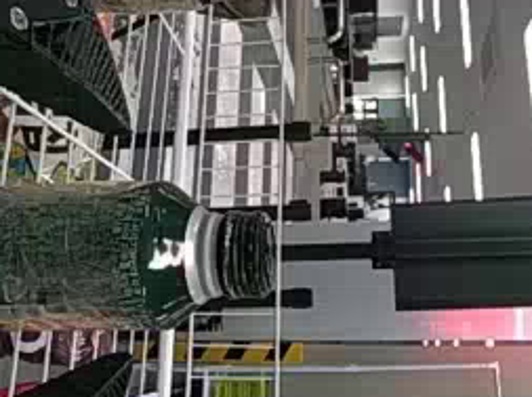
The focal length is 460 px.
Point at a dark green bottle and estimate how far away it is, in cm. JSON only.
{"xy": [80, 257], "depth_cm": 17.1}
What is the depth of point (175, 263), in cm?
17.6
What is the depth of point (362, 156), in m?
9.042
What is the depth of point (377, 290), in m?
2.035
